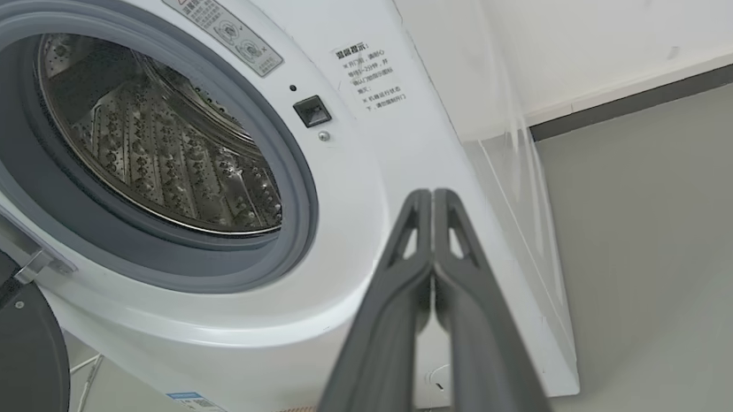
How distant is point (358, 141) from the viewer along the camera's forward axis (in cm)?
34.9

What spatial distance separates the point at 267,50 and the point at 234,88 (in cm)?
4.6

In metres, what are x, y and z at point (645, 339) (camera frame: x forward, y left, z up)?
(0.547, -0.372, -0.181)

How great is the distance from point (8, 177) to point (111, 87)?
250 mm

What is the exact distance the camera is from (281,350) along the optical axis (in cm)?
56.7

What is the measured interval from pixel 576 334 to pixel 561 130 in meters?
0.51

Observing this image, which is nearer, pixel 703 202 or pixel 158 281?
pixel 158 281

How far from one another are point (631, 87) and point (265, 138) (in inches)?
31.62

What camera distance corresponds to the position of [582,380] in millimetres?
559

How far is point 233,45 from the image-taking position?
320 millimetres

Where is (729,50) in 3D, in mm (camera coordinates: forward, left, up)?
(733, -705, 301)

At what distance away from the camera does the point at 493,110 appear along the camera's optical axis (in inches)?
19.15

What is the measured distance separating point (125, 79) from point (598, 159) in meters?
0.86

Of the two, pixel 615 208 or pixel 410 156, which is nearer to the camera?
pixel 410 156

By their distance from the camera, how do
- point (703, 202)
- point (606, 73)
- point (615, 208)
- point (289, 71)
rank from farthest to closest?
point (606, 73)
point (615, 208)
point (703, 202)
point (289, 71)

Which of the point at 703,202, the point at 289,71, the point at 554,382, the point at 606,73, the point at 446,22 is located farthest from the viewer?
the point at 606,73

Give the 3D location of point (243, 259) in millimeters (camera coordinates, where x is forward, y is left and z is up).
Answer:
(535, 140, -60)

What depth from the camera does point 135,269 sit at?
1.802ft

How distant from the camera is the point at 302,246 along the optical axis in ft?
1.48

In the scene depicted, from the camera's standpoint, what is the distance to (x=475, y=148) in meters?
0.35

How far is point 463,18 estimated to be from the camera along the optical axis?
0.47m

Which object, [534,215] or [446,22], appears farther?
[534,215]

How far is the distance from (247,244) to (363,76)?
0.35 m
